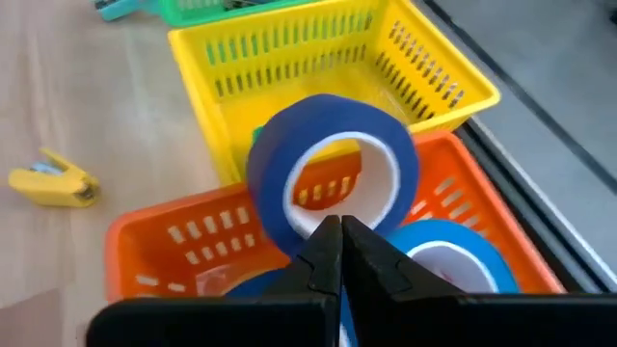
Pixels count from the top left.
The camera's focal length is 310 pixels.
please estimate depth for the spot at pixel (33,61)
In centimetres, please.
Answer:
~23.2 cm
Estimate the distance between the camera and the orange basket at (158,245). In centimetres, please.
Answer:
~12.6 cm
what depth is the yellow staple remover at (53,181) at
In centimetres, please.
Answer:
~16.6 cm
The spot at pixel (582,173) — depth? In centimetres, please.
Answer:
~130.7 cm
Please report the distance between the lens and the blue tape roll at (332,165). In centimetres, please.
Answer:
~13.8 cm
